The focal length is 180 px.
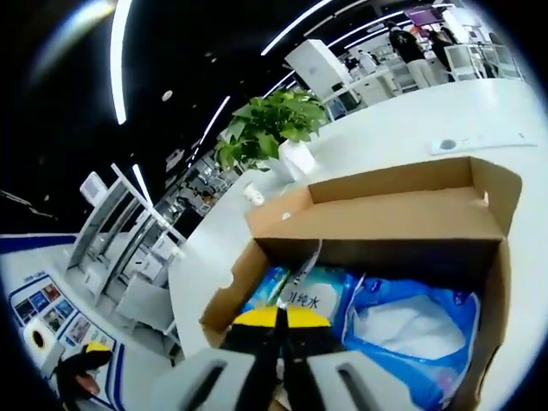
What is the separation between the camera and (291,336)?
6.7cm

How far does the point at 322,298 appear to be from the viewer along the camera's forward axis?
171mm

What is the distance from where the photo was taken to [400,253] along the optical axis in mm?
105

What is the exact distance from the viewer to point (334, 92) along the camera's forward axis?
4339 mm

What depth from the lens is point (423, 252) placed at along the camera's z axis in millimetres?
89

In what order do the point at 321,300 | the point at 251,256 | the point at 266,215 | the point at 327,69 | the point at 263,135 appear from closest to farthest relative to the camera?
the point at 321,300
the point at 251,256
the point at 266,215
the point at 263,135
the point at 327,69

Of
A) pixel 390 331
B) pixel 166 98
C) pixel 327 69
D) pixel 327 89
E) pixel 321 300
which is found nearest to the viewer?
pixel 390 331

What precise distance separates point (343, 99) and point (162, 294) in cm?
480.7

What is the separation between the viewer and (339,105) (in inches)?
142.91

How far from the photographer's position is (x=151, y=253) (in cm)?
173.6

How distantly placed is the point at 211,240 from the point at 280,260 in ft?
2.020

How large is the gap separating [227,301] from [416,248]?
0.776 ft

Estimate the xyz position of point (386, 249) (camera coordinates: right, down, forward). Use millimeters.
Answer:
(83, 31, 113)

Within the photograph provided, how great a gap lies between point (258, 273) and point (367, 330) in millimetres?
190

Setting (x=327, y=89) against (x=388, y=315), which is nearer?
(x=388, y=315)

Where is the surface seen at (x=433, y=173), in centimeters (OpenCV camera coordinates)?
(20.4, -4.7, 16.6)

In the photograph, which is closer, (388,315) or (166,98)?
(388,315)

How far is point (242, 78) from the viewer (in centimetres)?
401.4

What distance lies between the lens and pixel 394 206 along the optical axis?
16.9 centimetres

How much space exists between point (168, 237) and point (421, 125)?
2276mm

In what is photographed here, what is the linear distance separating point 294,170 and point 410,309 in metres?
0.526

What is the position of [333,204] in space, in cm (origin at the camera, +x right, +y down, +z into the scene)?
(9.7, -0.2, 28.9)

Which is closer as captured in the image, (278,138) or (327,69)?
(278,138)
